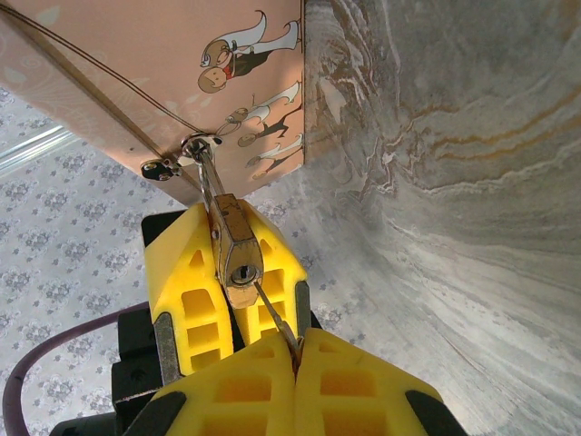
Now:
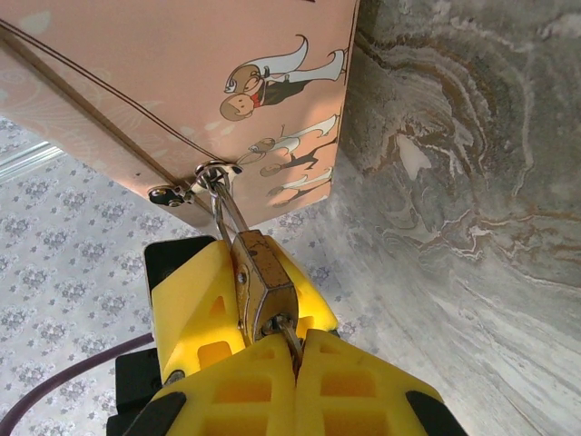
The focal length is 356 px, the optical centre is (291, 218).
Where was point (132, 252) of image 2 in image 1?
[116, 250]
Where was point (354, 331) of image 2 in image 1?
[340, 318]
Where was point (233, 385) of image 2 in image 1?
on the gripper
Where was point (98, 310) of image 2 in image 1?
[83, 309]
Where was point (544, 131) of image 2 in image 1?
[398, 23]
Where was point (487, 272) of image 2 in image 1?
[403, 201]
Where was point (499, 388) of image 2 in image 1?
[437, 328]
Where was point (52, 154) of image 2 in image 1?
[32, 155]
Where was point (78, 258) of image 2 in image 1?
[61, 258]
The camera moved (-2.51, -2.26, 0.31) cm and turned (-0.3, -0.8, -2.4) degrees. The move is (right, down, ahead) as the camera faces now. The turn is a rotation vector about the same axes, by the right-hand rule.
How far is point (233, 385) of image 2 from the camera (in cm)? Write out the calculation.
In image 1: it moves with the camera, so can't triangulate
Estimated depth ≈ 7.2 cm
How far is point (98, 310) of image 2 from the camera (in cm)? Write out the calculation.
In image 1: (83, 309)
Lens distortion: small
Corrected for the turn = (83, 309) rotated by (0.3, 0.8, 2.4) degrees = (86, 298)
Parallax in x = 86 - 98 = -12 px
Pixels from centre = 86 - 291 = -205 px
Depth = (focal length × move right - pixels from centre × move ahead) / parallax = (356 × (-2.51) - (-205) × 0.31) / (-12) = (-893.56 - (-63.55)) / (-12) = -830.01 / (-12) = 69.2 cm
